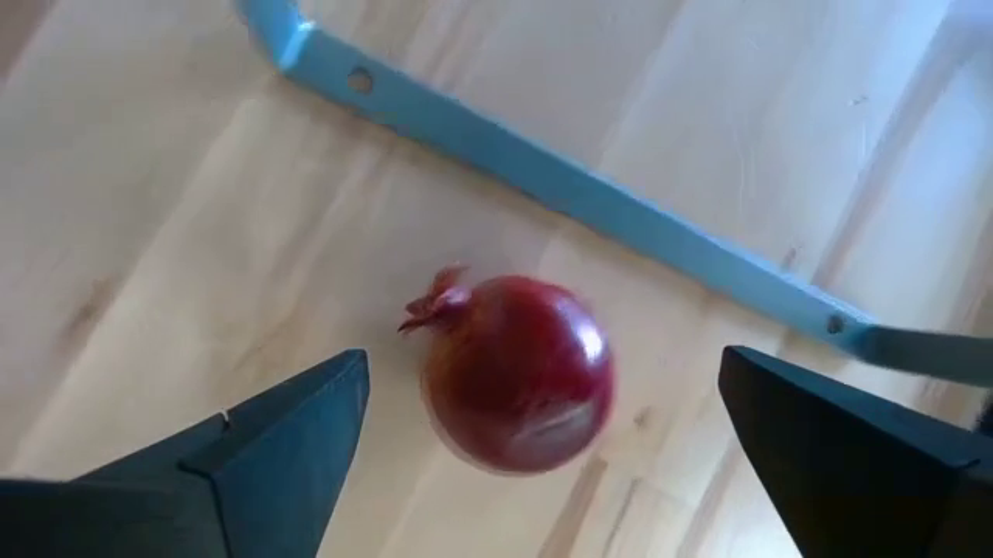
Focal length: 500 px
Tell me how far into the scene the dark red pomegranate sits, measured from the camera. A rough figure will do.
11 cm

